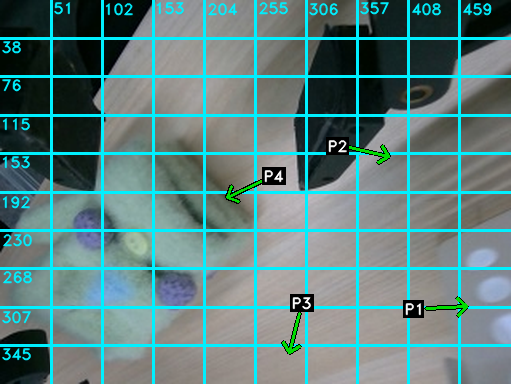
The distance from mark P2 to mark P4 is 70 mm.
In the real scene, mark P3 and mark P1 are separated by 114 mm, point to point.
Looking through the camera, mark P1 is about 108 mm away.
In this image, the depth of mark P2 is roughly 135 mm.
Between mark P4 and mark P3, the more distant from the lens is mark P3.
